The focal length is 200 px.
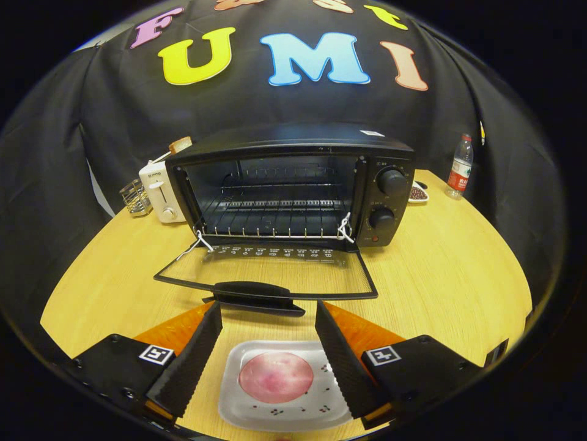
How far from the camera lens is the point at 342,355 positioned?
0.07 m

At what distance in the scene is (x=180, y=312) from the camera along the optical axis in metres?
0.19

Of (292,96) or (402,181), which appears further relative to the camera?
(292,96)

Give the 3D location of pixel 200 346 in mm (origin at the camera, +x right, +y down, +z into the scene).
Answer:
(-50, 82, 79)

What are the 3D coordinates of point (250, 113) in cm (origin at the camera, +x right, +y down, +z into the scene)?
(-12.0, -36.9, 49.8)

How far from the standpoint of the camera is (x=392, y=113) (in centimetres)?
49.1

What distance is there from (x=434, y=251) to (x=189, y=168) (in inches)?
16.44

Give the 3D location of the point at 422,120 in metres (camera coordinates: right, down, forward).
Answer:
(0.473, -0.405, 0.491)

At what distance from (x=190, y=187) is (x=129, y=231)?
0.849 feet

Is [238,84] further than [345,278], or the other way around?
[238,84]

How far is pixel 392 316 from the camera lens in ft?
0.62

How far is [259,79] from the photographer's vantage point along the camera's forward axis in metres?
0.43

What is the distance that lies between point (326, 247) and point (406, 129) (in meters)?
0.58

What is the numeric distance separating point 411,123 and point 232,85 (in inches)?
23.52

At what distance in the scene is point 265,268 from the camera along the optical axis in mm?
266

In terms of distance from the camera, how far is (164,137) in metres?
0.51

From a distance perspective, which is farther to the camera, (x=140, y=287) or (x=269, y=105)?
(x=269, y=105)

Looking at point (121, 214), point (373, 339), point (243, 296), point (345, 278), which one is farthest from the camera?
point (121, 214)

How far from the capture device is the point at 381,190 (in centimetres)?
21.7

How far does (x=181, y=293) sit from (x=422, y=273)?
35.1 centimetres

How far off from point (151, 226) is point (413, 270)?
1.662ft

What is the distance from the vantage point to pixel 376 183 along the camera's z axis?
0.697 feet

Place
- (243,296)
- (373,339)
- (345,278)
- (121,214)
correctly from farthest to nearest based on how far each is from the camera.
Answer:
1. (121,214)
2. (345,278)
3. (243,296)
4. (373,339)
